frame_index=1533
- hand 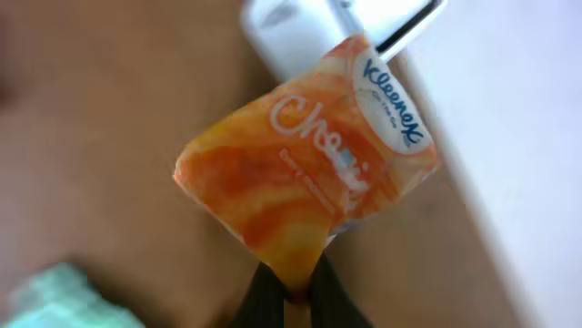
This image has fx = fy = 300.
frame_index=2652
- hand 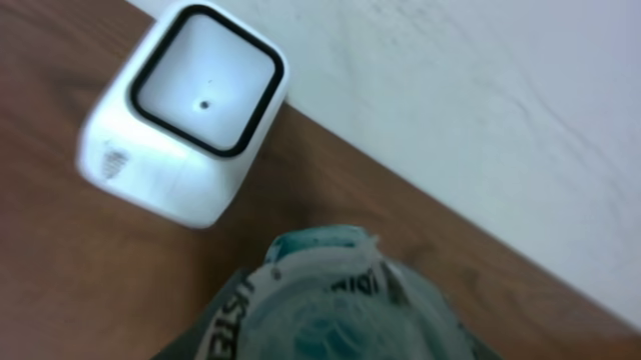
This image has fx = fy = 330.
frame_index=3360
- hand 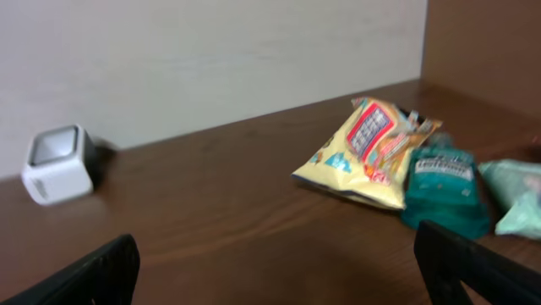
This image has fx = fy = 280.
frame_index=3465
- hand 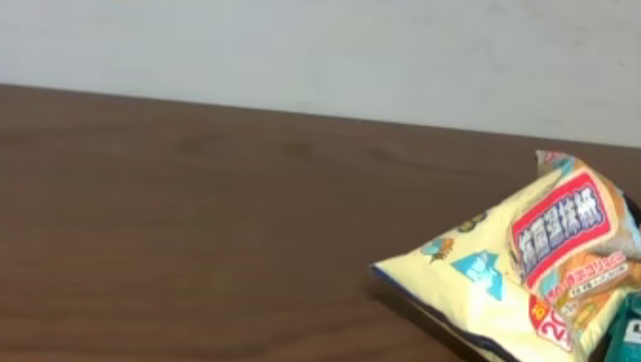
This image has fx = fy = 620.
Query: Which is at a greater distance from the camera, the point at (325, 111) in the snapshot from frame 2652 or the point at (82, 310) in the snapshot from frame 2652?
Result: point at (325, 111) in the snapshot from frame 2652
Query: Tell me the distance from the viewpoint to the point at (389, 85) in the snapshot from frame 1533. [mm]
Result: 90
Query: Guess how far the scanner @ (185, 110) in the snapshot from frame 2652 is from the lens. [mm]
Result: 185
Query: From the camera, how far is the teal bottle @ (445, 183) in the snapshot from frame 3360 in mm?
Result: 305
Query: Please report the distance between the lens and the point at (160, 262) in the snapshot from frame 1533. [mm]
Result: 185
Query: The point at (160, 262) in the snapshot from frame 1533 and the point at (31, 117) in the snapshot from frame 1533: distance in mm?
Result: 106
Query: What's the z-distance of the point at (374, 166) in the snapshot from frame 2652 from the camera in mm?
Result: 359
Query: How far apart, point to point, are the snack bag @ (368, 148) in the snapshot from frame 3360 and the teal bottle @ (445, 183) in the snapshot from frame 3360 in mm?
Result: 96
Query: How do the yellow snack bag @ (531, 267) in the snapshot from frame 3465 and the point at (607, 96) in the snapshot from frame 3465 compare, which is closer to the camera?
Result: yellow snack bag @ (531, 267) in the snapshot from frame 3465
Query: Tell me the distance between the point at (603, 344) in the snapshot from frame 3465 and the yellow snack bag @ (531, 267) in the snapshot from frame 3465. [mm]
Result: 76
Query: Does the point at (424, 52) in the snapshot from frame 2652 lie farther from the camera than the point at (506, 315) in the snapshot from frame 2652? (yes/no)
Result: No
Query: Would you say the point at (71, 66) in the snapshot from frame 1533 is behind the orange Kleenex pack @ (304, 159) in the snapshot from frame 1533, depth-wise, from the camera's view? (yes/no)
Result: Yes
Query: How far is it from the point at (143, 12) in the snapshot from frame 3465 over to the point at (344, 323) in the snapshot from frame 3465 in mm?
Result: 345
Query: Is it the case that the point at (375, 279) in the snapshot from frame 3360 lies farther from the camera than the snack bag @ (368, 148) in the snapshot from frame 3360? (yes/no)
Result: No
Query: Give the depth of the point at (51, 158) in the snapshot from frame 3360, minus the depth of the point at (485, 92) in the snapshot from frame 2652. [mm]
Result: 170
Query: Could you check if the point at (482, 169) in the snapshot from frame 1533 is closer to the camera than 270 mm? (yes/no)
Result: No
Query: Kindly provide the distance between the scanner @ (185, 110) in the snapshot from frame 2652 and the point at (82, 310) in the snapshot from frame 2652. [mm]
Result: 127
